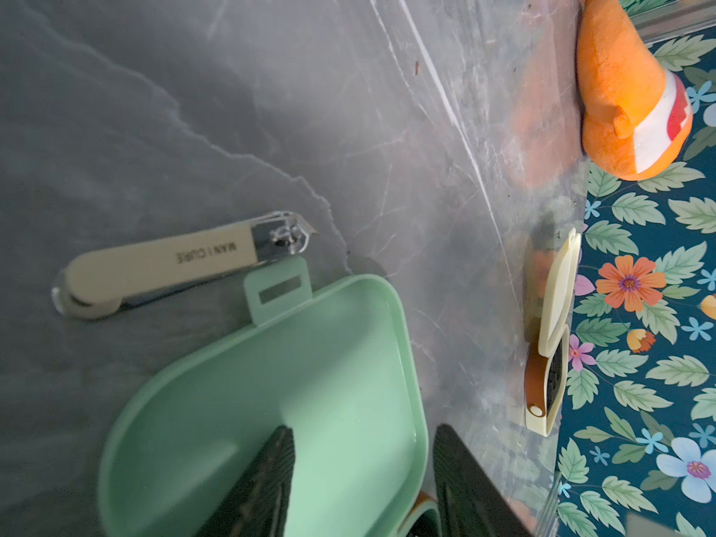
Question: How far is the spot at (x=312, y=338) to the cream-handled clipper near (x=176, y=264) (millimetres)?
Answer: 49 millimeters.

Question: How far is the spot at (x=402, y=192) to the spot at (x=237, y=187) (millimetres)?
Answer: 76 millimeters.

Question: How far is the spot at (x=418, y=479) to the spot at (x=611, y=324) (millimetres)?
Answer: 545 millimeters.

Question: How far is the spot at (x=65, y=382) to the spot at (x=654, y=95) (millimetres)?
Answer: 498 millimeters.

Question: Find the depth of the cream-handled clipper near (x=176, y=264). (in millimetres)
Answer: 77 millimeters.

Question: Depth to the spot at (x=654, y=95), please. (in millimetres)
Answer: 314 millimeters.

